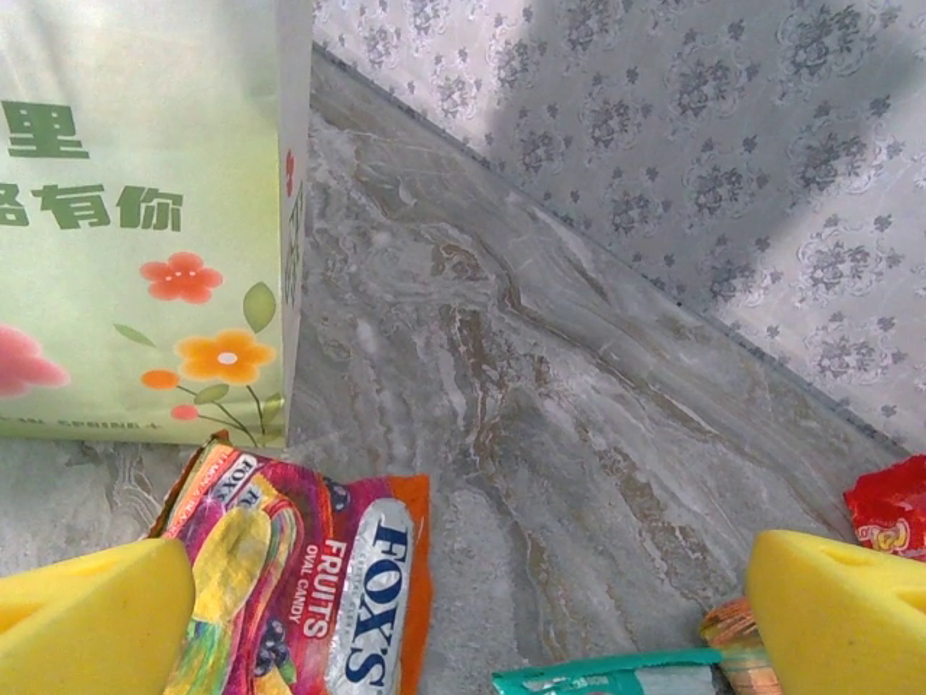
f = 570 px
- If you're looking at the teal packet at x=660, y=672 in the image and want to look at the red packet at x=886, y=500 next, which way do you shift your gaze, right or left?
- Right.
- Is the gripper's horizontal pixel coordinate larger or smaller than the red packet at x=886, y=500's, when x is measured from the right edge of the camera image?
- Larger.
- To push the teal packet at x=660, y=672 away from the gripper, which side of it should your hand go on, left or right, as seen from the camera?
- Left.
